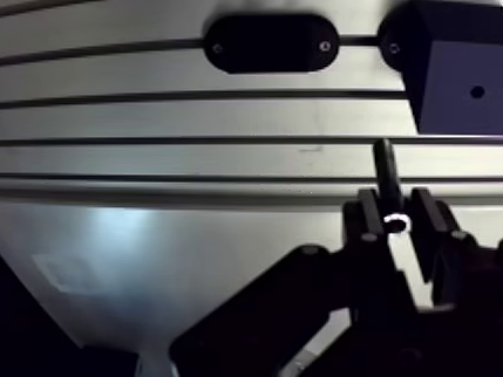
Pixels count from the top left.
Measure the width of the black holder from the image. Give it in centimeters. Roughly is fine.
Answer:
5 cm.
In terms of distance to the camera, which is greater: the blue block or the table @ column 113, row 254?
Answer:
The table.
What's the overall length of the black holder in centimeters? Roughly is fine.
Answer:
11 cm.
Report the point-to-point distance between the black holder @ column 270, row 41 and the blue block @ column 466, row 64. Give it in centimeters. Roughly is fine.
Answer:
14 cm.
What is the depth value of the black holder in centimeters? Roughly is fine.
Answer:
32 cm.
